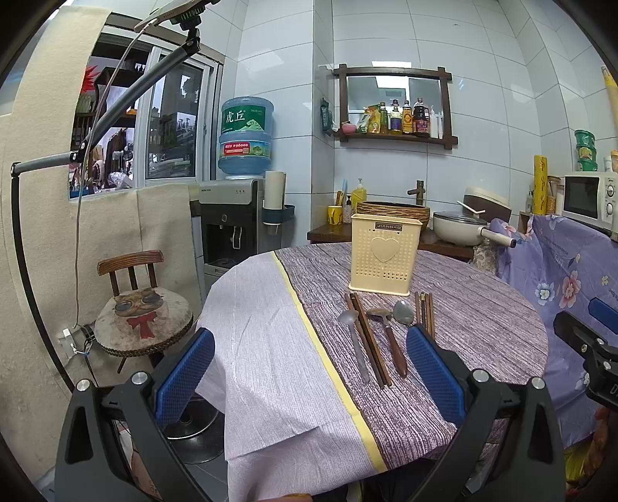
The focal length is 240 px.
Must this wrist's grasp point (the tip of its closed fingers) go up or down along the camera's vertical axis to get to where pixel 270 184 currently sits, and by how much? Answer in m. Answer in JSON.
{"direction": "up", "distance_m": 0.349}

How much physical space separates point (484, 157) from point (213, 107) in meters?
1.610

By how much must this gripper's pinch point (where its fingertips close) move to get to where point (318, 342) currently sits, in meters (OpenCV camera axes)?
(0.013, 0.082, 0.189)

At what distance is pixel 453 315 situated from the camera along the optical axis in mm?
377

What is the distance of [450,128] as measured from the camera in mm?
1070

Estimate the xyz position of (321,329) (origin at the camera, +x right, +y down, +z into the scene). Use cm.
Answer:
(1.8, 10.7, 34.9)

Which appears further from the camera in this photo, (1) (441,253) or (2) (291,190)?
(2) (291,190)

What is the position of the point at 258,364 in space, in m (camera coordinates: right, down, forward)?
(-0.063, 0.130, 0.270)

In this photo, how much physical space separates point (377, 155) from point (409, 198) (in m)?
0.324

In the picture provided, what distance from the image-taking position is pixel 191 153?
3.330 ft

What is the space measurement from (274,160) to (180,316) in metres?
0.902

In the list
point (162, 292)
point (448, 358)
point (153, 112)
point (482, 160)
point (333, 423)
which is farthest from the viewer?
point (482, 160)

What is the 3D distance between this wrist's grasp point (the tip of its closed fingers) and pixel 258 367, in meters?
0.178

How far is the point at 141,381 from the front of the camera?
0.197ft

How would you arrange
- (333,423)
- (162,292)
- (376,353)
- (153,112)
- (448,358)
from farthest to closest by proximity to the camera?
(153,112) → (162,292) → (376,353) → (333,423) → (448,358)

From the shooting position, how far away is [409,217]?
3.203 ft

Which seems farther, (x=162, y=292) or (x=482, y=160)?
(x=482, y=160)

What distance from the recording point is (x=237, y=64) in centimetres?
103.6

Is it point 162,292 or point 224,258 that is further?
point 224,258

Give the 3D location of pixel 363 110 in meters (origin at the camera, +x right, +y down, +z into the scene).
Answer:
(0.341, -0.944, 1.258)

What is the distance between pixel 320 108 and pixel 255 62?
20.52 inches

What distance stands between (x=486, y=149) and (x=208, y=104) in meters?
1.641

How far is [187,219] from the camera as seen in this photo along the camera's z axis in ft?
3.298

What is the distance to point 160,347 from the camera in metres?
0.461

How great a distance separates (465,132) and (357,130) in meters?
0.696

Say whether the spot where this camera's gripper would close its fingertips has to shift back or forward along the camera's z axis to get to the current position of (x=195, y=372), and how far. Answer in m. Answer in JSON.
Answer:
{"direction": "back", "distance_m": 0.046}

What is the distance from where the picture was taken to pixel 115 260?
1.940ft
